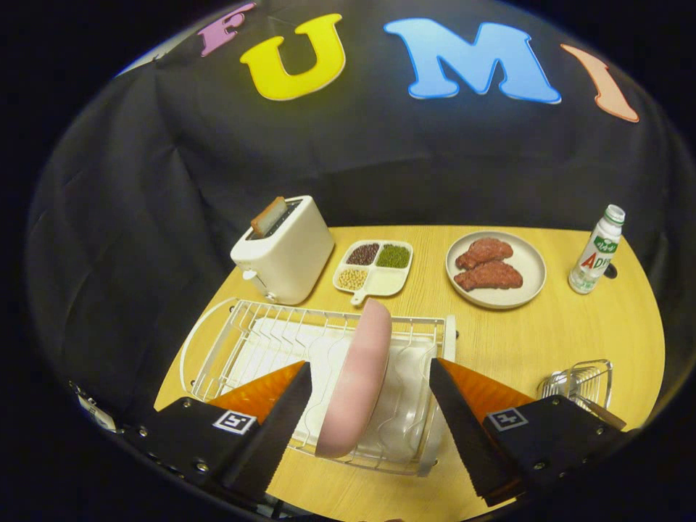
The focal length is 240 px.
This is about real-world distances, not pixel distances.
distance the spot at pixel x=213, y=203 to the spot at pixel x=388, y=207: 64.0 cm
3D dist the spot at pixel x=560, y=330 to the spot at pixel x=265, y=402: 42.1 cm
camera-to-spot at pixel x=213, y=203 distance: 77.0 cm
